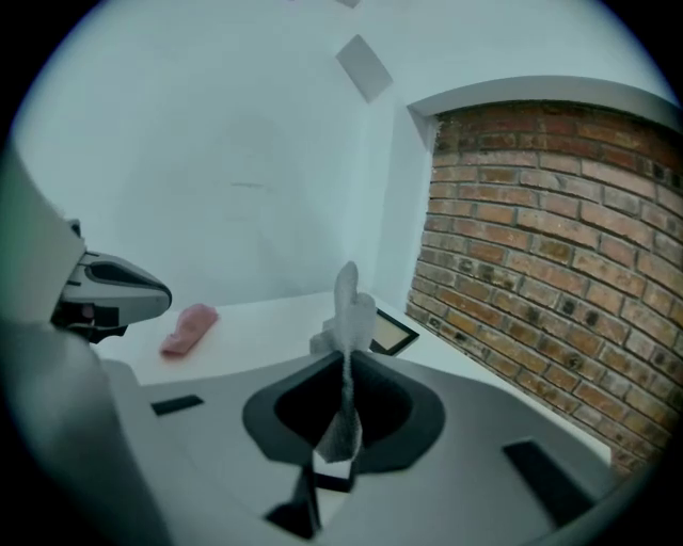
the cloth at (347,303) distance from lens - 12.2 centimetres
camera-to-spot at (459,335) distance - 45.9 centimetres
the spot at (326,372) range from camera - 8.1 centimetres
the spot at (454,368) depth estimate - 24.2 centimetres
sensor-to-spot at (243,176) distance - 36.2 centimetres
farther from viewpoint the spot at (329,165) vs the spot at (433,359) - the spot at (329,165)
